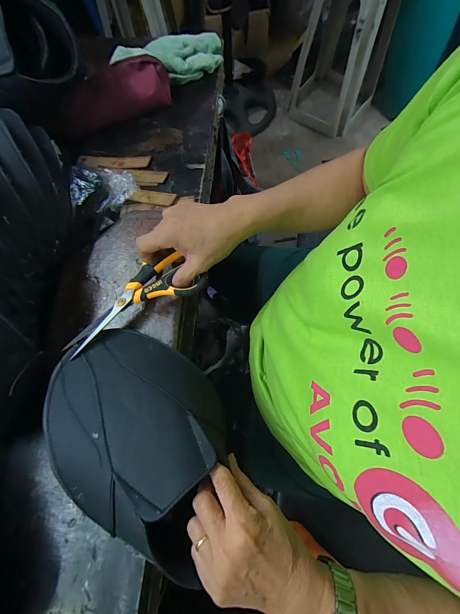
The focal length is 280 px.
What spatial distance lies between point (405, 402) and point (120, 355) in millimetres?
277

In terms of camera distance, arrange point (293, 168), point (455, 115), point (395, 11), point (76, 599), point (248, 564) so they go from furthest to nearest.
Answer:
1. point (293, 168)
2. point (395, 11)
3. point (76, 599)
4. point (248, 564)
5. point (455, 115)

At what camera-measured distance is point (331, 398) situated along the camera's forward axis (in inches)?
8.49

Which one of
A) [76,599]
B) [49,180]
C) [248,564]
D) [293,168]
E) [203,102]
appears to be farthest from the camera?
[293,168]

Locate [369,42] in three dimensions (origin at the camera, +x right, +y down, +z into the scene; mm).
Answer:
(529, -1000, 1053)

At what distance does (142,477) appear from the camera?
0.255 metres

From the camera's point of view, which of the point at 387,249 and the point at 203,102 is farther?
the point at 203,102

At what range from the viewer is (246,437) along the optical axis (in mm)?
454

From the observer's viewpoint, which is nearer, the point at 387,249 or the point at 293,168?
the point at 387,249

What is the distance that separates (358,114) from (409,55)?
0.364m

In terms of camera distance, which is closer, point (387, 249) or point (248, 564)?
point (387, 249)

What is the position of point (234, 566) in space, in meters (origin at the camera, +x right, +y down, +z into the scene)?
(0.004, 0.206, 0.221)

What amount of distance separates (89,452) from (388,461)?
256 mm

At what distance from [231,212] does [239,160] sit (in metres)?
0.585

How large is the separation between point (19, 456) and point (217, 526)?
0.861 feet

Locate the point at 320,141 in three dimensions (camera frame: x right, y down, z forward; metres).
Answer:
(0.460, -0.840, 1.416)

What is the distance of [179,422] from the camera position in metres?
0.285

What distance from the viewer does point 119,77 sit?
18.50 inches

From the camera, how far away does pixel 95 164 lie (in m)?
0.482

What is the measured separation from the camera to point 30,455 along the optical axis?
1.106ft

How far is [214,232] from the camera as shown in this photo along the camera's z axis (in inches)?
11.99

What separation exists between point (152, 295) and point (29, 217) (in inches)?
6.80

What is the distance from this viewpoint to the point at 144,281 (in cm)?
34.9
